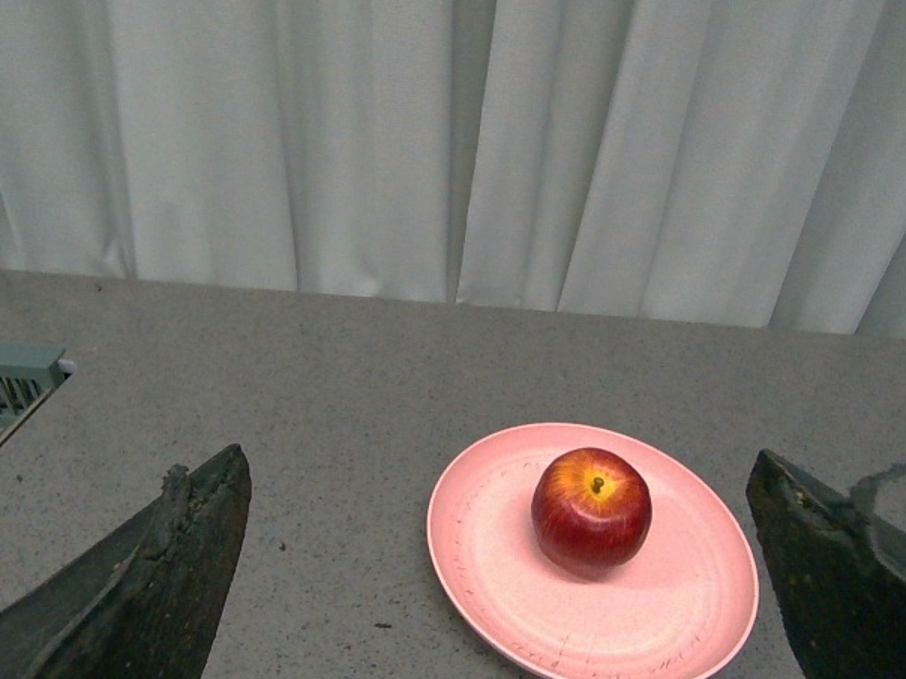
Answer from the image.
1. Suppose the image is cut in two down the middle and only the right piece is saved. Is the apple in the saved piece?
yes
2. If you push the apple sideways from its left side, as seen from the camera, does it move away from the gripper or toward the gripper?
away from the gripper
